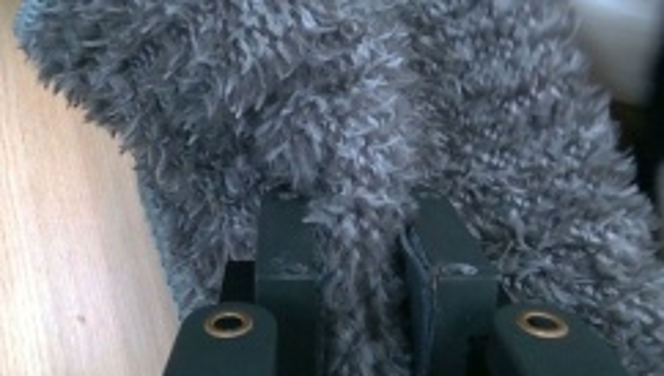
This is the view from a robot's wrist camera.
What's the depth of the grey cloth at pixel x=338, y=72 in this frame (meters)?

0.101

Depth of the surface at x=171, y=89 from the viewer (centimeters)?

10.2

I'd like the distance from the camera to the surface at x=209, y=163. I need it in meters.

0.105

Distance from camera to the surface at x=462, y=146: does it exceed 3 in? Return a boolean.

True

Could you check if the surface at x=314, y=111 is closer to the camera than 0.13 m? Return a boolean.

True

